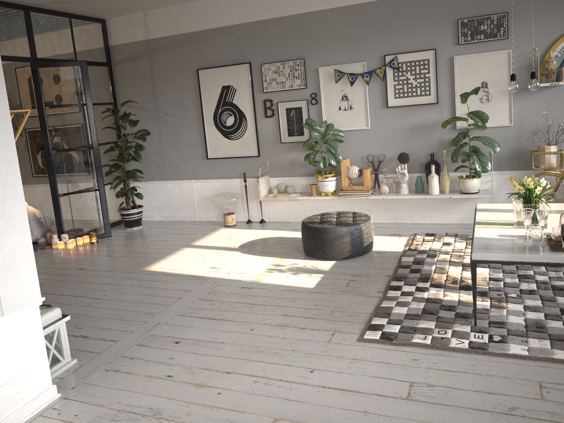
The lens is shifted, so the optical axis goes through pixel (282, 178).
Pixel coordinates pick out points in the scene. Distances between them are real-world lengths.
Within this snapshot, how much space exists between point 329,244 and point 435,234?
1325 millimetres

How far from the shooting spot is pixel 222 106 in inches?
259

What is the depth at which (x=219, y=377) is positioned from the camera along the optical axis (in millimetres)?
2834

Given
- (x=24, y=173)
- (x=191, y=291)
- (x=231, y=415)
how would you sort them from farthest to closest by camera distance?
1. (x=24, y=173)
2. (x=191, y=291)
3. (x=231, y=415)

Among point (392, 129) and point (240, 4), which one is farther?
point (240, 4)

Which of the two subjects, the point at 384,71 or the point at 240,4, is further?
the point at 240,4

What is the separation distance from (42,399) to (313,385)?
1.49 meters

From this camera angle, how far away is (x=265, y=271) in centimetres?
459

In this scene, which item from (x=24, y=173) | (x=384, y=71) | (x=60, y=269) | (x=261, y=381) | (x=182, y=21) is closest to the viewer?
(x=261, y=381)

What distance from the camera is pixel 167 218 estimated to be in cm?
726

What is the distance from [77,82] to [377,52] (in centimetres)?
373

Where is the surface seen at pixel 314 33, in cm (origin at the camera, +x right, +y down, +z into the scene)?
(39, -177, 595)

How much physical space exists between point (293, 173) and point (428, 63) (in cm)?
213

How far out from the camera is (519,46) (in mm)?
5131

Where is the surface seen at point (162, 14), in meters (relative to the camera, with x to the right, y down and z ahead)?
(-1.64, -2.26, 6.72)

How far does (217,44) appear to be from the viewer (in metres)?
6.48

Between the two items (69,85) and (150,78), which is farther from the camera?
(150,78)

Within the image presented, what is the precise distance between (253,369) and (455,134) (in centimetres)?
376

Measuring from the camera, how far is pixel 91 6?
20.5ft

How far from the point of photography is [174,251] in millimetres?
5556

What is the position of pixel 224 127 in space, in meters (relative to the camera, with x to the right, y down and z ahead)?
(-0.78, -0.69, 6.62)

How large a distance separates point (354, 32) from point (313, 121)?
117cm

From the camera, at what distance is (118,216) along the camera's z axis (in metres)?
7.26
